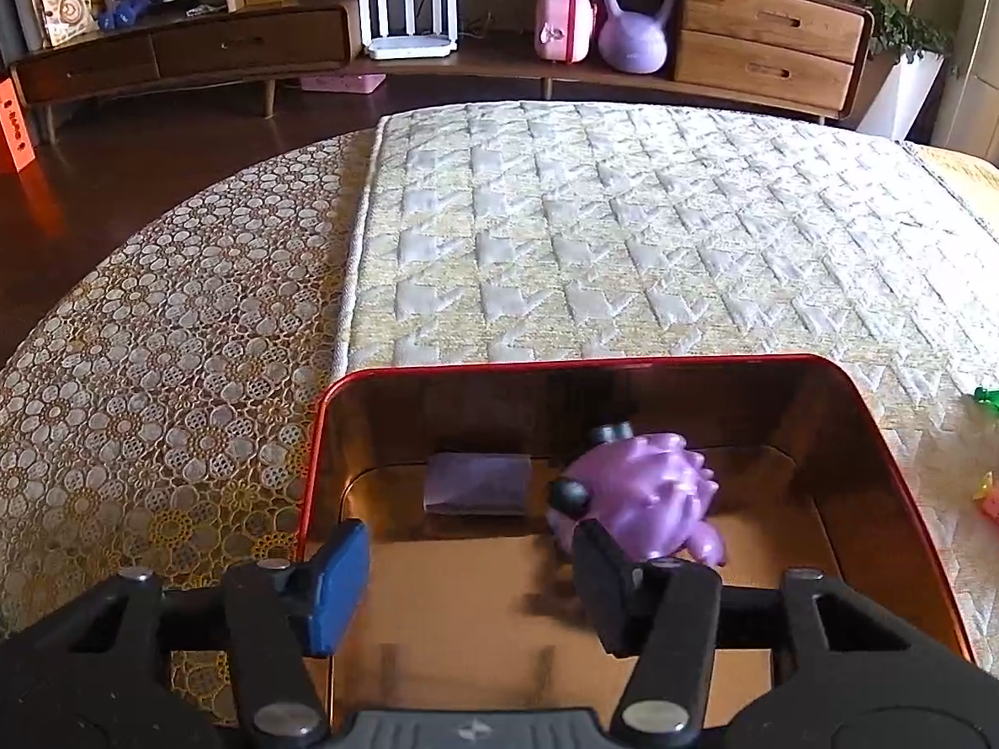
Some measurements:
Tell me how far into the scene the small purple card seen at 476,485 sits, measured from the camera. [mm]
215 mm

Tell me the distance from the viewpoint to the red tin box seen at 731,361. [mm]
197 mm

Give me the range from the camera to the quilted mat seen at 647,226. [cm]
36 cm

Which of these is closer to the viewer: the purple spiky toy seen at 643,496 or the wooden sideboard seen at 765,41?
the purple spiky toy

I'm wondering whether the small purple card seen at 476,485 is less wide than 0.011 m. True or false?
false

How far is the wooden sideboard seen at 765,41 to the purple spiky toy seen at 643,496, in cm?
159 cm

